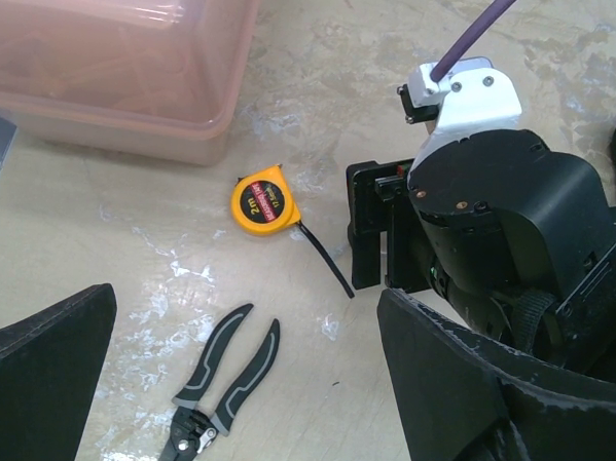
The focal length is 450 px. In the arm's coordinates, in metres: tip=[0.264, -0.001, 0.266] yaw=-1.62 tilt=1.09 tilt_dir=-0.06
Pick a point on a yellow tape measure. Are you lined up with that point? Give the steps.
Yellow tape measure: at (263, 204)
Where the gripper would land if lowered vertically: (249, 319)
Offset right in the image ~ 0.011 m
Offset up in the image ~ 0.101 m
Image right, in the arm's axes = (cos(yaw), sin(yaw)) = (cos(-1.62), sin(-1.62)) = (-0.049, -0.999)
Image up, in the arm's axes = (-sin(yaw), cos(yaw)) = (0.999, -0.049)
Move = offset right * image right + offset up * image up = 0.011 * (-0.049, -0.999) + 0.101 * (0.999, -0.049) = (0.100, -0.016) m
Goal = tip + move = (0.264, -0.001) + (0.100, -0.016) = (0.364, -0.017) m
Distance to move = sqrt(0.100**2 + (-0.016)**2) = 0.101 m
Lined up (within 0.02 m)? 0.101 >= 0.02, so no
